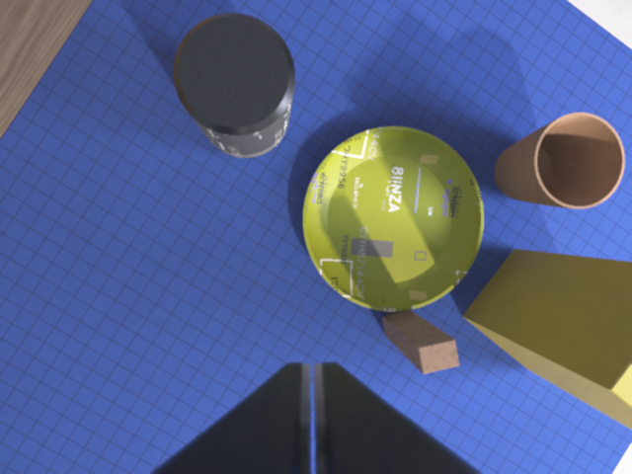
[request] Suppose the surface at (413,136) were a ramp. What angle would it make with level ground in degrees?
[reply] 45 deg
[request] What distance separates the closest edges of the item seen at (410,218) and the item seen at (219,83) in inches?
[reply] 1.5 inches
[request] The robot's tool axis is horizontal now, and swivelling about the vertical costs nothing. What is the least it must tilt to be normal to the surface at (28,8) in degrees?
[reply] 0 deg
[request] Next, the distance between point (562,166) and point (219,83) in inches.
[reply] 11.7 inches
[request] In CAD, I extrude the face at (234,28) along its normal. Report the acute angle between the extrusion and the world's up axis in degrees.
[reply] 0 deg
